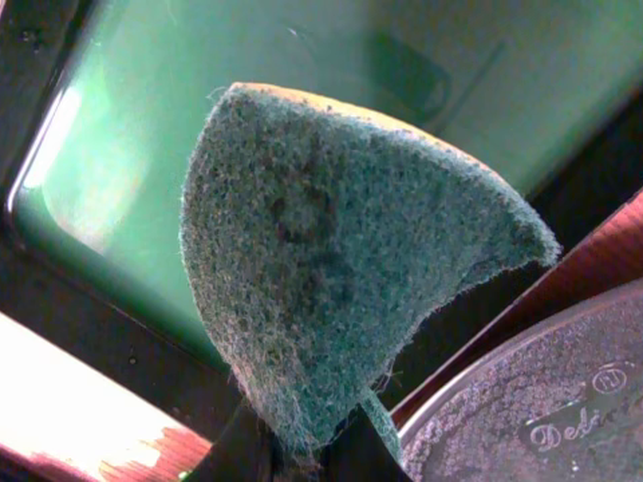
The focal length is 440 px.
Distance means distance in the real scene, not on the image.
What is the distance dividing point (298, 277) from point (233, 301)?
1.4cm

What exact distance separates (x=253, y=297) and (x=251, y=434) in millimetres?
21

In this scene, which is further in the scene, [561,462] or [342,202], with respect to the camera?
[561,462]

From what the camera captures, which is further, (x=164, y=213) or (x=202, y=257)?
(x=164, y=213)

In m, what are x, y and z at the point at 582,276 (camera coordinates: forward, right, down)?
(0.191, 0.111, 0.015)

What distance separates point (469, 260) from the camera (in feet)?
0.228

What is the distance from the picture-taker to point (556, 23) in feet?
0.500

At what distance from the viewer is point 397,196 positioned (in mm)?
66

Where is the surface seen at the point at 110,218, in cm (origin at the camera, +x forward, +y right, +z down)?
(18.8, -9.4, -1.0)

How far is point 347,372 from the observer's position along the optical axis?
0.069m

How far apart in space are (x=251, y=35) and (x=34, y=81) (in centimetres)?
8.3

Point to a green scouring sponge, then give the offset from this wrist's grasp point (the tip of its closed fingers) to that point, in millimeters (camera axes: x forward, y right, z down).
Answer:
[336,255], offset (-29, 8, -32)

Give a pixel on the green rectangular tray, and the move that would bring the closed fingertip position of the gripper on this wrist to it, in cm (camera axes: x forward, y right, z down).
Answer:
(202, 81), offset (6.9, -4.0, -9.5)

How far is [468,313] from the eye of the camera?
0.177 m

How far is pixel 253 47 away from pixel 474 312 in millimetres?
132

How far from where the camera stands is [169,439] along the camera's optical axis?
0.244 metres

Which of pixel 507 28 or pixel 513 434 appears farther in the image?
pixel 513 434

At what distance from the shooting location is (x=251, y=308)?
0.073 metres

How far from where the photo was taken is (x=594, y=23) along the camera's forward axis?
0.152m
